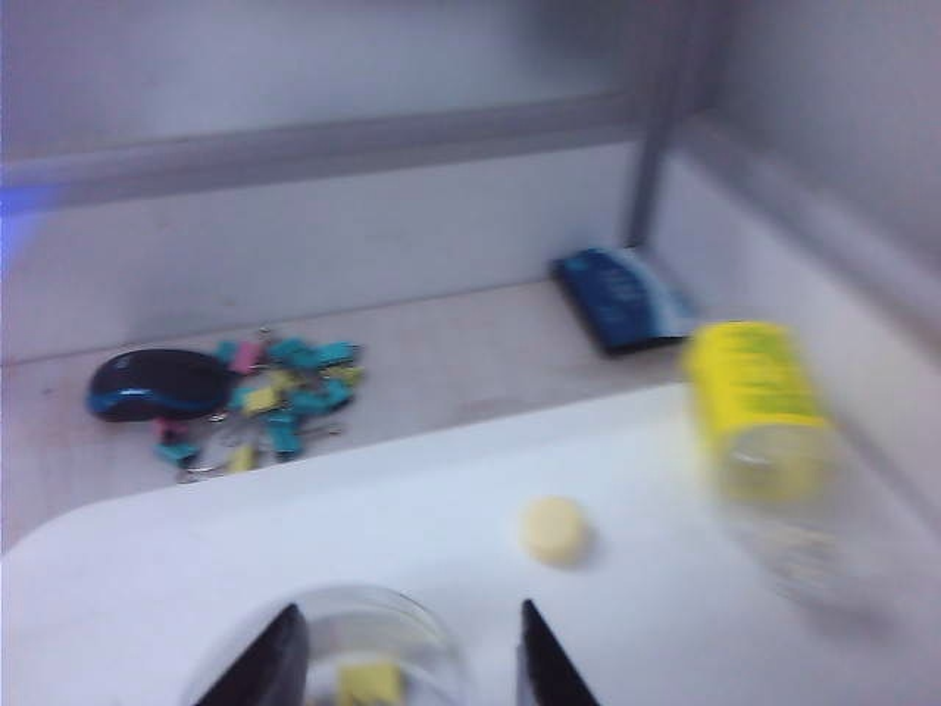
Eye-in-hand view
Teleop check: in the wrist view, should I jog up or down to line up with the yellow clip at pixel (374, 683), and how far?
Down: 18.8 cm.
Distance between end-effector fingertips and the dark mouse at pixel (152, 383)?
44.5 cm.
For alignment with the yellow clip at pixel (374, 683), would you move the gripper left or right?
Left.
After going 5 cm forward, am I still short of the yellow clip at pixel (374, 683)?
Yes.
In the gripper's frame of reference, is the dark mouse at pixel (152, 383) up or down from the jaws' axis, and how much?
Down: 18.9 cm.
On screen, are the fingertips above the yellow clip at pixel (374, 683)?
Yes.
